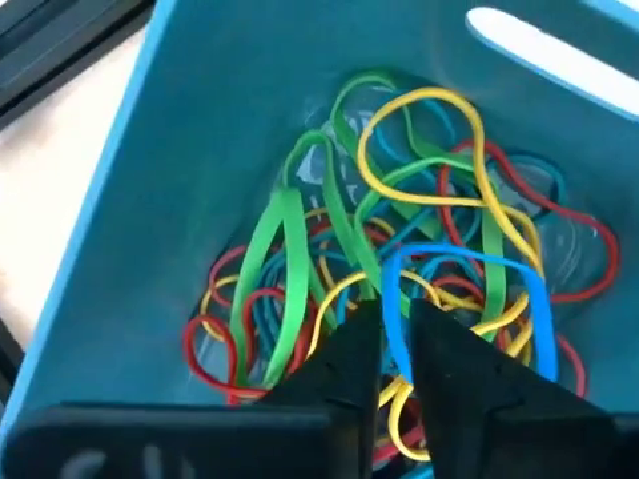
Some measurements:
Input: Is the point at (96, 128) nearer the camera than the point at (353, 387), or is it the reverse?
Output: The point at (353, 387).
Input: How far from the camera would you say the point at (554, 411) is?
Output: 5.4 cm.
Input: Say whether the point at (229, 377) is located less than 30 cm from the camera that shot this.
Output: Yes.
Input: Depth of the bin @ (417, 278) from the viewer?
Output: 13.7 cm.
Input: Measured from the camera, is the point at (269, 429) farther than the point at (293, 180)?
Output: No.
Input: depth from camera for the point at (499, 286)
Output: 13.6 cm.
Input: Could you tell me how far apart the point at (269, 429) and the bin @ (417, 278) really are?
Output: 10.8 cm.
